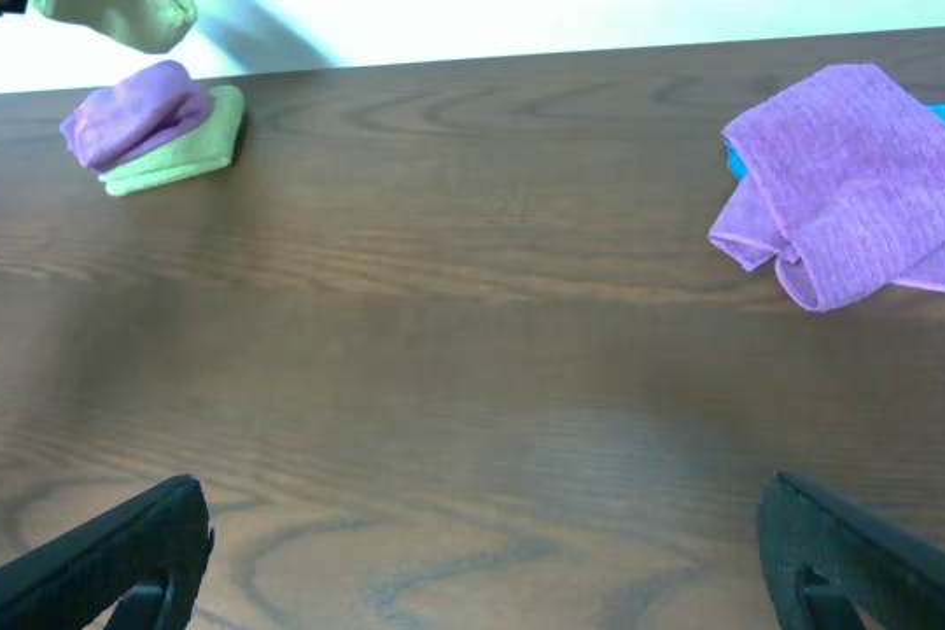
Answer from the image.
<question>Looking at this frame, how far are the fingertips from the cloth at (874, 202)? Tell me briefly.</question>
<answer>Around 41.3 cm, I'd say.</answer>
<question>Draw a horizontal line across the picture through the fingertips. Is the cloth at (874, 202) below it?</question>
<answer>No.</answer>
